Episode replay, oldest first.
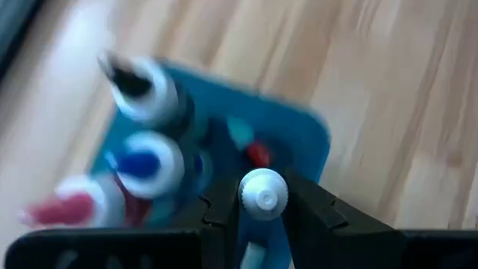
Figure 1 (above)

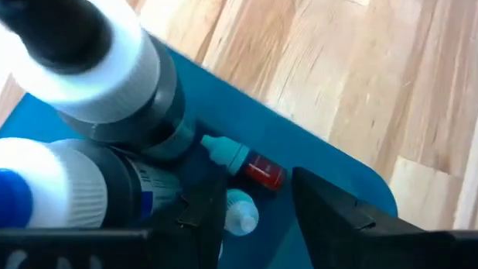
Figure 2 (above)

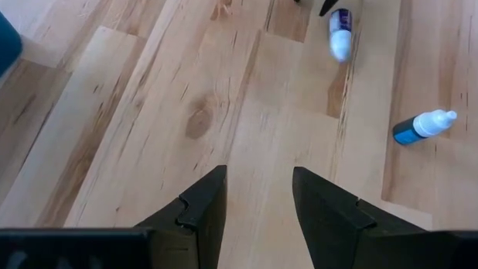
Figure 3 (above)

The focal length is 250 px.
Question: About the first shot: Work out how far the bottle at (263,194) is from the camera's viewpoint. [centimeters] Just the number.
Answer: 8

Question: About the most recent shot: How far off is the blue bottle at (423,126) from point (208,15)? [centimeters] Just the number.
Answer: 20

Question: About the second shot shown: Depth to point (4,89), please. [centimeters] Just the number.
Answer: 14

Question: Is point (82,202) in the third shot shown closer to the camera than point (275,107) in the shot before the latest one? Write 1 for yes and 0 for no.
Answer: 0

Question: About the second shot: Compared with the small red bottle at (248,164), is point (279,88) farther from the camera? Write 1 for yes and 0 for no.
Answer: 1

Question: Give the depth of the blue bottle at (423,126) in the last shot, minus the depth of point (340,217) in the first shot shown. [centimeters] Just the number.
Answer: 12

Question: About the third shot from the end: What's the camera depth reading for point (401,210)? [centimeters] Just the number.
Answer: 19

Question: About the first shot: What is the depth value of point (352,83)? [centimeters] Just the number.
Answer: 21

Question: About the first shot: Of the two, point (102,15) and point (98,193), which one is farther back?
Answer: point (102,15)

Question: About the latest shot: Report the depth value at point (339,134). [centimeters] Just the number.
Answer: 21

